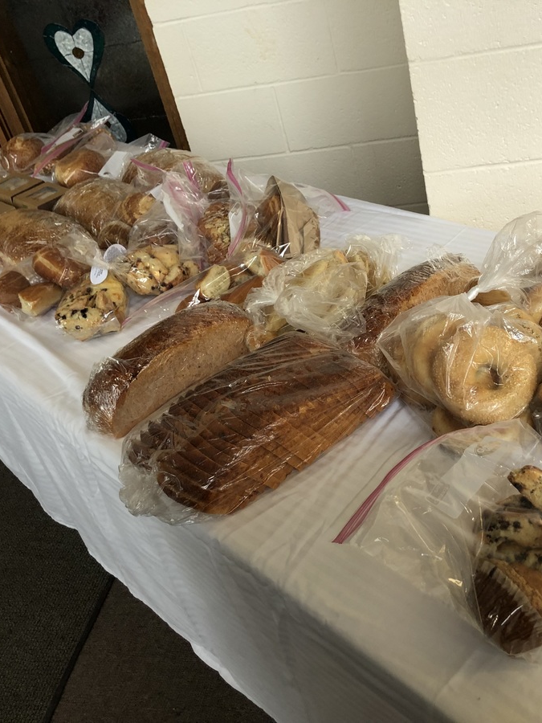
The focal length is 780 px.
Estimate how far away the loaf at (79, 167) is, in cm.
198.2
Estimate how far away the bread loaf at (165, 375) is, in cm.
118.2
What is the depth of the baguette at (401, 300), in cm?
115.9
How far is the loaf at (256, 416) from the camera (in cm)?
102.4
